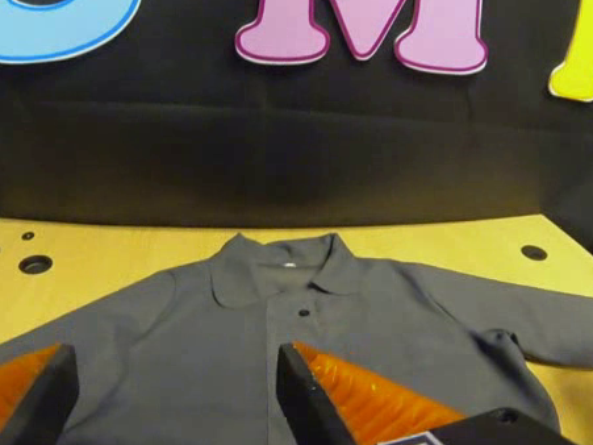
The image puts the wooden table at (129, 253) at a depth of twenty-three inches.
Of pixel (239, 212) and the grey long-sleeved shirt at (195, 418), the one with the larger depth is pixel (239, 212).
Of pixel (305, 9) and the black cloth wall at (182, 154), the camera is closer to pixel (305, 9).
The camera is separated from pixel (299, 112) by twenty-one inches.
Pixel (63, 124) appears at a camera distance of nineteen inches.
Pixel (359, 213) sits twenty-seven inches from the camera.
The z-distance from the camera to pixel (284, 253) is twenty-five inches.
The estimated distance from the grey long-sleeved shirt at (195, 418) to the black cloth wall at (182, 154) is fifteen inches.
